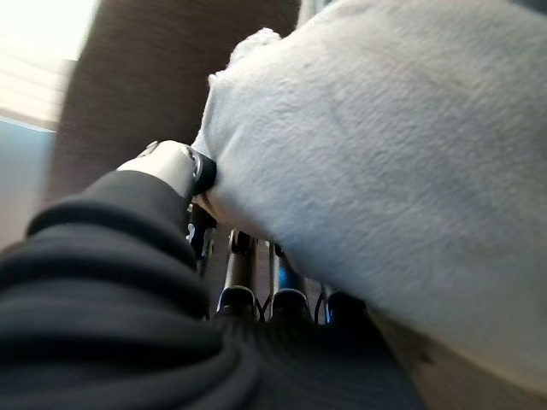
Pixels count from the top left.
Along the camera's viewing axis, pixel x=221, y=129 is 8.6 cm out.
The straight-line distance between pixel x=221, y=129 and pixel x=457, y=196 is 6.9 cm.
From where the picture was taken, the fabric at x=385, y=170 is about 6.2 cm away.
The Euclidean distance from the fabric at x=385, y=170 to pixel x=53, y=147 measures 71.7 cm.
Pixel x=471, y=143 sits 5.6 cm from the camera.
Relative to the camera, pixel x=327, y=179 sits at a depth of 6.6 cm.
